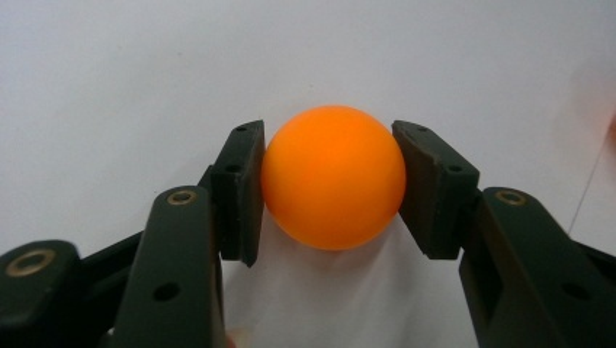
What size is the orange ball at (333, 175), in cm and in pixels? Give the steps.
Actual span ≈ 3.7 cm
Edges: (333, 106), (333, 250)
Span in the image = 250 - 106 = 144 px
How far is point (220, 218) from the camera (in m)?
0.077
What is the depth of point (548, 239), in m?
0.058
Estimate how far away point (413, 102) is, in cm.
12.7
